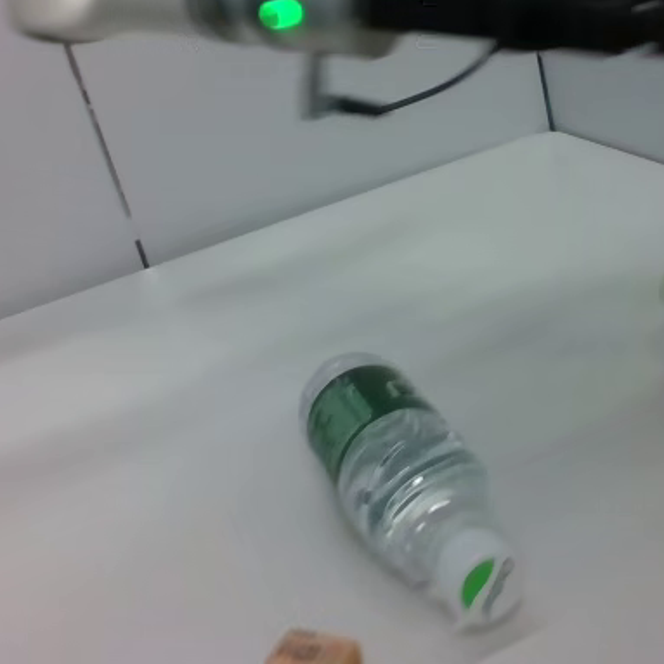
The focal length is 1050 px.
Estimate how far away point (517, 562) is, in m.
0.405
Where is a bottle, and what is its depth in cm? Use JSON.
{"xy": [411, 486], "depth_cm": 44.0}
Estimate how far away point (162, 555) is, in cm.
51.6
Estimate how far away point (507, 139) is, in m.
1.014
